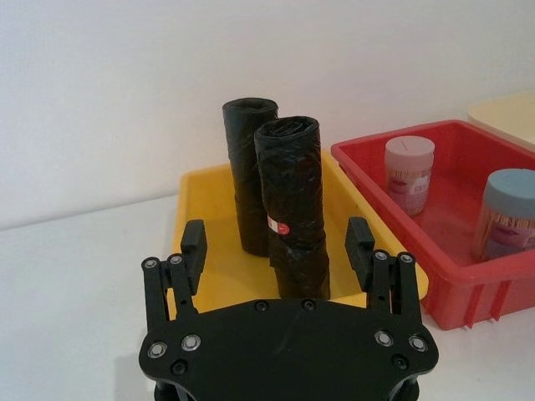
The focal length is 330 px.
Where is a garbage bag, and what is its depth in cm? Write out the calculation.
Location: (292, 210)
Opposite edges: (265, 211), (322, 207)
Span in pixels = sqrt((322 - 265)^2 + (211 - 207)^2) = 57 px
Physical span ≈ 4.5 cm
Distance from the camera = focal length * physical span / span in pixels = 330 * 4.5 / 57 = 26.1 cm
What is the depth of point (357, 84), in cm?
47.6
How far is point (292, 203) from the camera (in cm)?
24.1
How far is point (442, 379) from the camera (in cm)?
23.3
